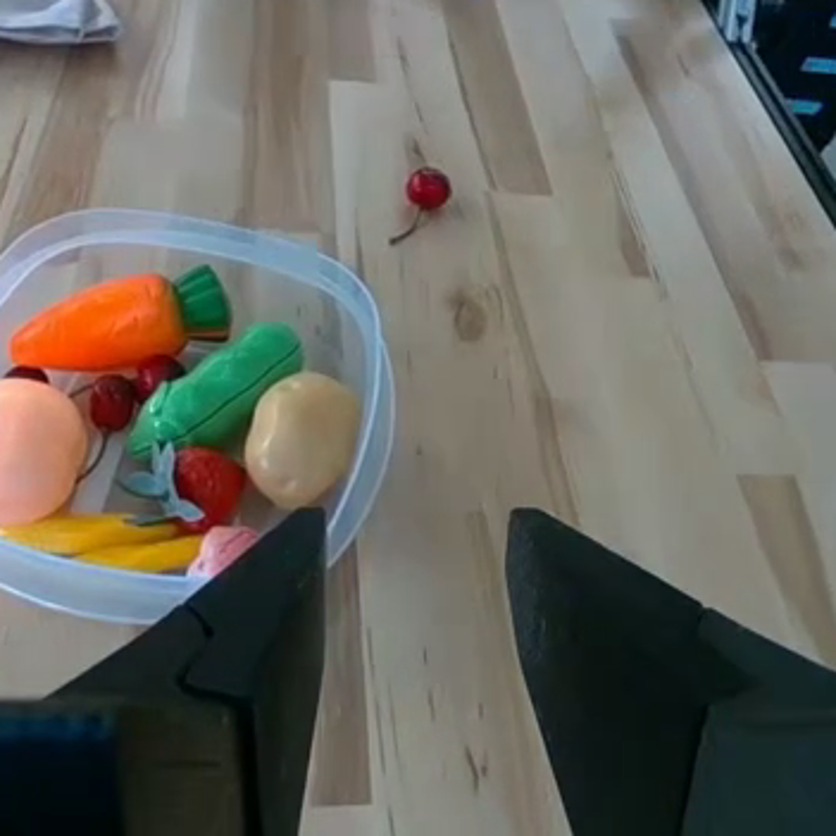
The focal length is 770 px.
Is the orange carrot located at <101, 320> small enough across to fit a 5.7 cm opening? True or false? true
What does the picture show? A black two-fingered gripper is over a wooden surface with a clear plastic container of toy fruits and vegetables and some other items around it.
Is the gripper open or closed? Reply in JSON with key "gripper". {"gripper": "open"}
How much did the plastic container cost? Can't tell from the photo.
